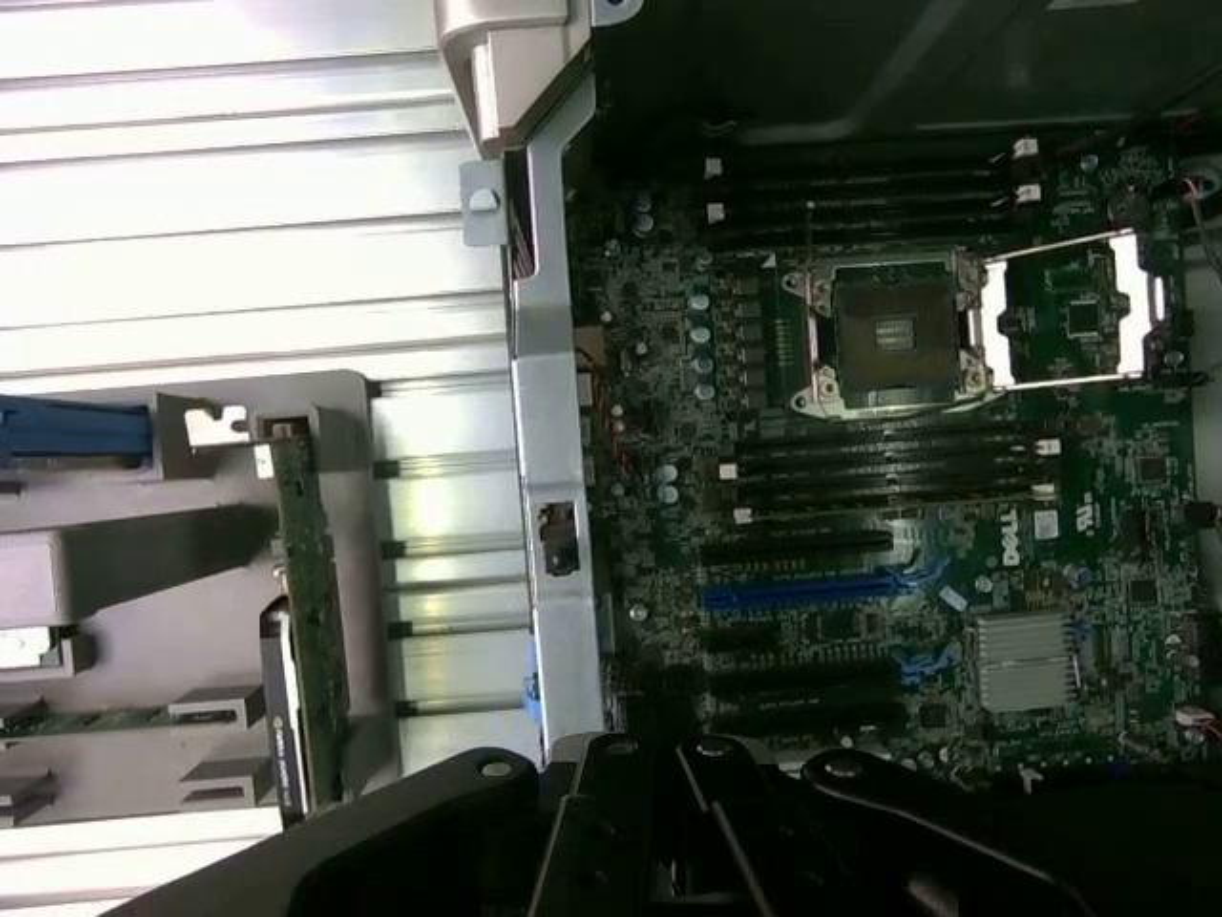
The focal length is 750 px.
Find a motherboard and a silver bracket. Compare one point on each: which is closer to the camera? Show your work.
Motherboard: pixel (884, 396), depth ≈ 35.1 cm
Silver bracket: pixel (482, 180), depth ≈ 21.4 cm
Comparison: 21.4 < 35.1
Closer to the camera: silver bracket
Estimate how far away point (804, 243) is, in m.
0.349
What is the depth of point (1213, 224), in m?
0.372
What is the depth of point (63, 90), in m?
0.366
